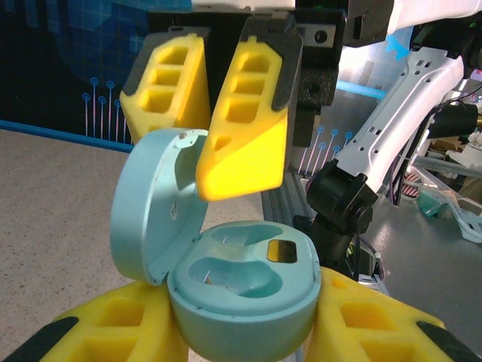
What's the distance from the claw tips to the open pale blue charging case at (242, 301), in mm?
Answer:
32 mm
